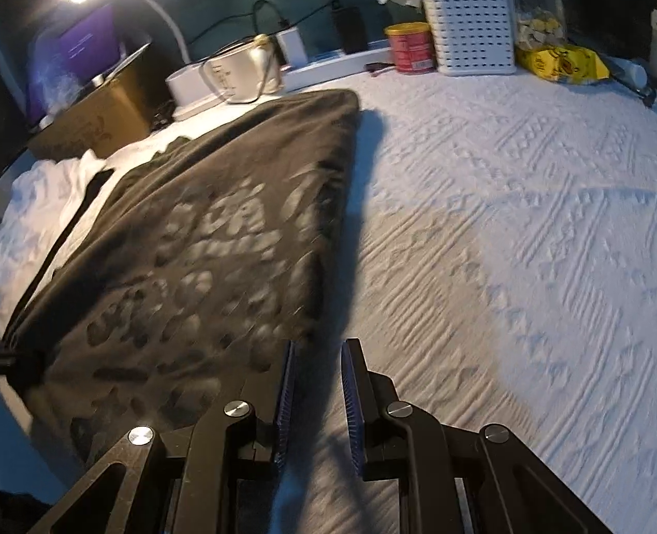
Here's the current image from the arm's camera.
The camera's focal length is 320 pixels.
Input: How far from the camera would you say the red can is? It may not be in the frame, in which case answer "n/a".
Output: 308mm.
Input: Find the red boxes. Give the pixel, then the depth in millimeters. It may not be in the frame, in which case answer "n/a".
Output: n/a
Input: Find the depth of pixel [320, 102].
Output: 259mm.
Input: Is a white perforated basket in the frame? Write 1 for yes and 0 for no.
Output: 1
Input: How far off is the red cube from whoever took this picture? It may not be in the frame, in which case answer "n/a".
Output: n/a
